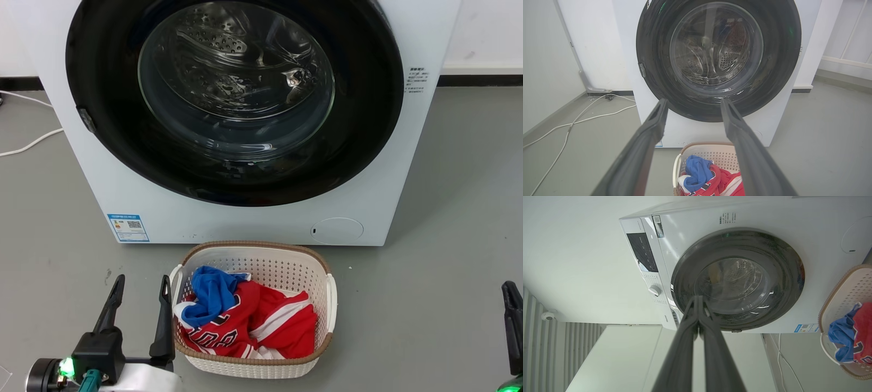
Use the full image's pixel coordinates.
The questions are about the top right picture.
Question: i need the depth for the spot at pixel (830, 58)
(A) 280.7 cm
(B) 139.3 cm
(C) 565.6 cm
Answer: (B) 139.3 cm

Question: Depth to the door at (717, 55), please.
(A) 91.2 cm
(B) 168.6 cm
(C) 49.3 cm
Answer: (C) 49.3 cm

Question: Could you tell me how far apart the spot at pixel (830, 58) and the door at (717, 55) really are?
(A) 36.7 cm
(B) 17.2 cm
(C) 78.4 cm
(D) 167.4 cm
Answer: (D) 167.4 cm

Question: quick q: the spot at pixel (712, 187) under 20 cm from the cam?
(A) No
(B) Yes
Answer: (A) No

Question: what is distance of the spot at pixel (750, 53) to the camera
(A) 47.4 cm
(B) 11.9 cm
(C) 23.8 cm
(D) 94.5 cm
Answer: (A) 47.4 cm

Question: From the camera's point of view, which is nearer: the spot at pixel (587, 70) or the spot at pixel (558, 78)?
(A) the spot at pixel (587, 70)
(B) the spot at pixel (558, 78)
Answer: (B) the spot at pixel (558, 78)

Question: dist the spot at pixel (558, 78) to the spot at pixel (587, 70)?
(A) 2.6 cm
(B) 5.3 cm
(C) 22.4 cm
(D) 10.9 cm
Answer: (C) 22.4 cm

